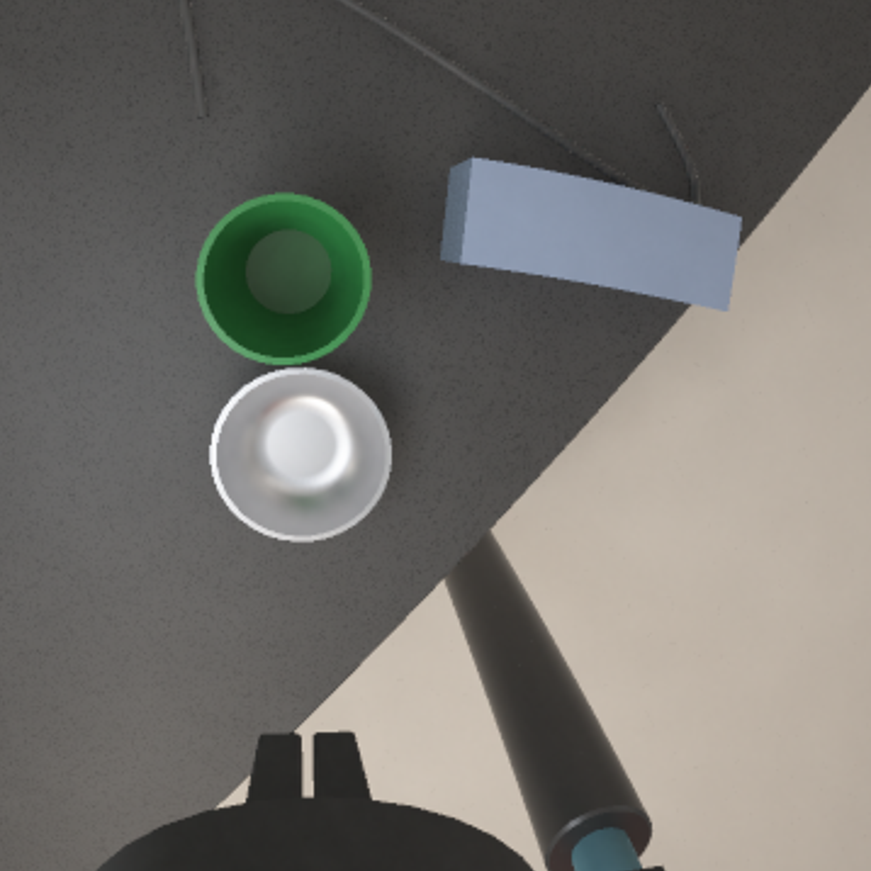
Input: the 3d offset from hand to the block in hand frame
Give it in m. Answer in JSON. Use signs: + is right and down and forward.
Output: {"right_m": 0.134, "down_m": -0.122, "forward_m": 0.205}
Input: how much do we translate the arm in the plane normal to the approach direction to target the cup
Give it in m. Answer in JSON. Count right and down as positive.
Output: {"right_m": -0.008, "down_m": -0.094}
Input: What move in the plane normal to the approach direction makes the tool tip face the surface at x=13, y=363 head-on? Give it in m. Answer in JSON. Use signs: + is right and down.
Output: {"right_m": -0.160, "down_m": -0.055}
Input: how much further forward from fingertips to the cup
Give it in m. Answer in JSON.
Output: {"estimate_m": 0.258}
